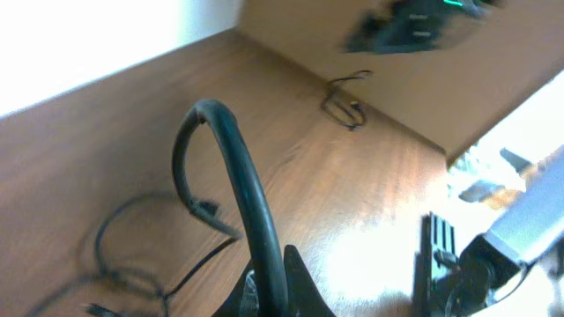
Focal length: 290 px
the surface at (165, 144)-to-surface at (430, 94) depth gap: 318 mm
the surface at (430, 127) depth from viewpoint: 891 mm
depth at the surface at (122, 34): 576 mm
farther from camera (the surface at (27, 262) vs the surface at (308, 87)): The surface at (308, 87)
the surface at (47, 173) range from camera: 415 mm
